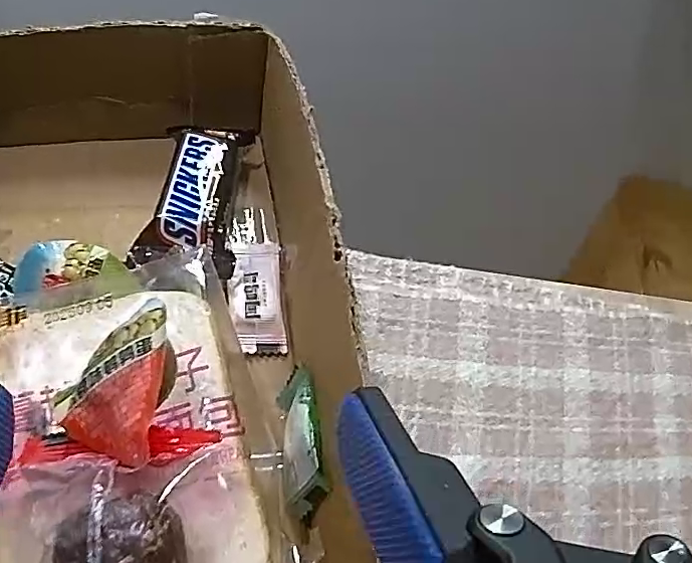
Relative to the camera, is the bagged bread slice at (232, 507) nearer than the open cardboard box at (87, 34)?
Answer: yes
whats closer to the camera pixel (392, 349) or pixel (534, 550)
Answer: pixel (534, 550)
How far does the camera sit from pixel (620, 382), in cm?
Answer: 23.8 centimeters
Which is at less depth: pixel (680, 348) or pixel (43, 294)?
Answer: pixel (43, 294)
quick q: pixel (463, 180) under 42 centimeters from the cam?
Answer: no
